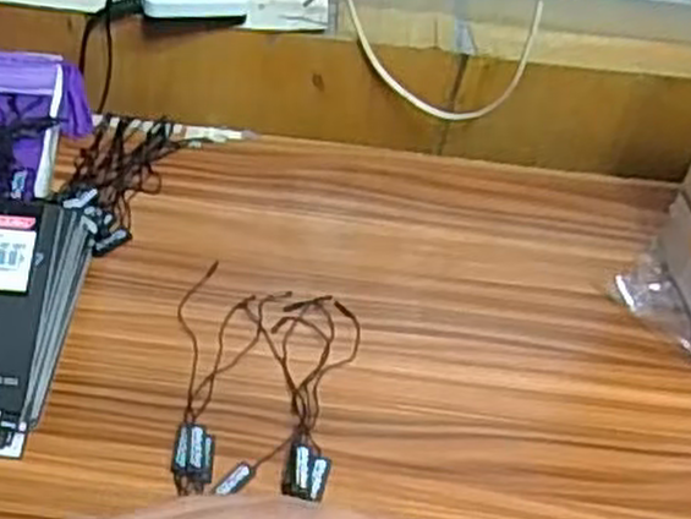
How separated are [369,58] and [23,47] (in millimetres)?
244

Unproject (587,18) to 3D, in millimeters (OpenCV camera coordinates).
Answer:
(172, -174, 715)

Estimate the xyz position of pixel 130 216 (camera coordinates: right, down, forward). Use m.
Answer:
(-0.138, -0.028, 0.595)

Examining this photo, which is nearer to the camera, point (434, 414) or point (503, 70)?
point (434, 414)

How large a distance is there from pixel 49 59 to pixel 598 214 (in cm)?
39.4

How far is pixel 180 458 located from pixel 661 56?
17.64 inches

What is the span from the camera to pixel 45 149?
0.606 m

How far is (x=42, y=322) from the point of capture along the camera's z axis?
466 mm

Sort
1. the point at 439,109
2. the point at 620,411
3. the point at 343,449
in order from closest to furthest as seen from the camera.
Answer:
the point at 343,449 < the point at 620,411 < the point at 439,109

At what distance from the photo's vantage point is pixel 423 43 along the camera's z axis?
0.660 meters

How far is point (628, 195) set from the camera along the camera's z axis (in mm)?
691

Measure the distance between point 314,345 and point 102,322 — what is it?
123 millimetres

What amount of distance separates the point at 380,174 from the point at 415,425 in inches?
8.29

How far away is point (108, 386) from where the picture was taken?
1.663 feet

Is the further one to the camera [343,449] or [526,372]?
[526,372]

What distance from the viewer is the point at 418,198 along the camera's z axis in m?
0.656

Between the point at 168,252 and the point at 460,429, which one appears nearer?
the point at 460,429

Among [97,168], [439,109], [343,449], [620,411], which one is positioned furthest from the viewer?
[439,109]

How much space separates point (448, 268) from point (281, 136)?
0.535 ft

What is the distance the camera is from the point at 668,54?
0.704m

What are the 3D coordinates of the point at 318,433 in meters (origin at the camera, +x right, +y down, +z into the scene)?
(-0.015, 0.091, 0.500)

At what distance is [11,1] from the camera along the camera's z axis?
0.622 m

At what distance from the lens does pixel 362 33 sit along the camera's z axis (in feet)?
2.137
